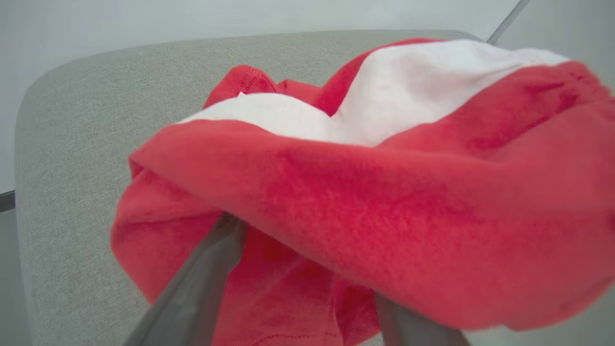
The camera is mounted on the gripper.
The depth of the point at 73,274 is 0.148 meters.
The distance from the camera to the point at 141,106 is 0.205 meters.
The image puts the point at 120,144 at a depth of 0.186 meters.
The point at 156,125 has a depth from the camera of 0.199 meters.
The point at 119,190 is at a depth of 0.170 meters.
